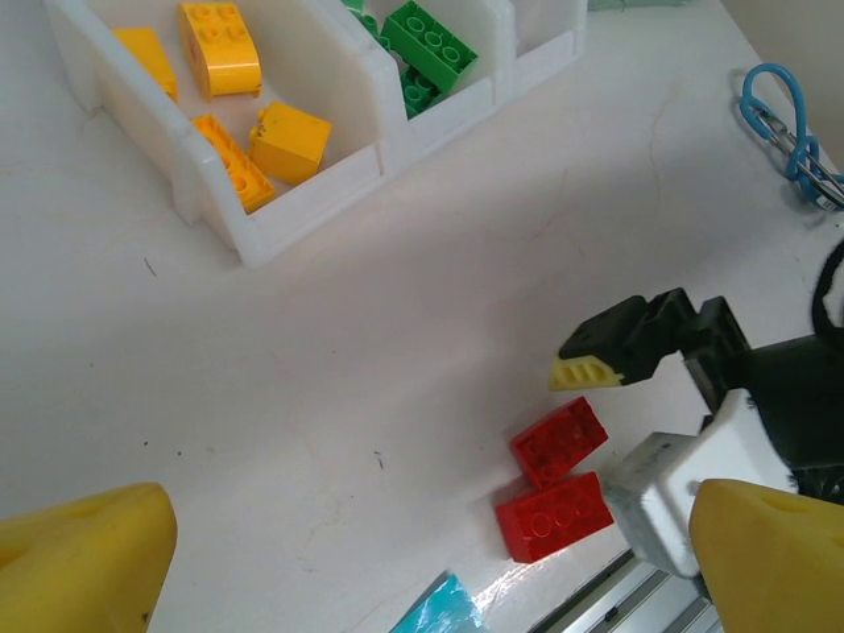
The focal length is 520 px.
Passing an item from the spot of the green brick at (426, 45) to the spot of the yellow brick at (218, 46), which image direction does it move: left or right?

left

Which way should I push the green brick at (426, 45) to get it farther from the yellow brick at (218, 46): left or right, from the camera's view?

right

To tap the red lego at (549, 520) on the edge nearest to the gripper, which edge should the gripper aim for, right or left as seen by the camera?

left

